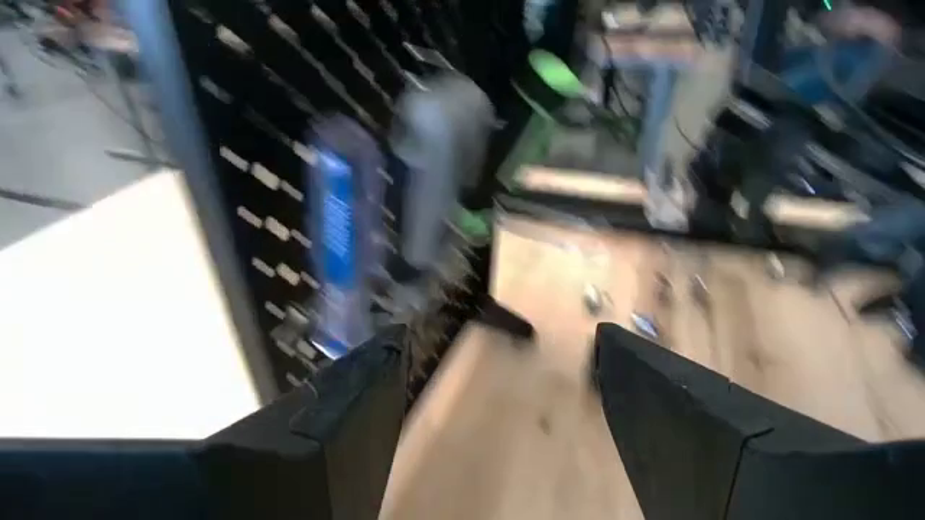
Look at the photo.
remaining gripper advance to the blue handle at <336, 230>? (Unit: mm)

68 mm

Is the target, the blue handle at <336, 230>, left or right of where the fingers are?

left

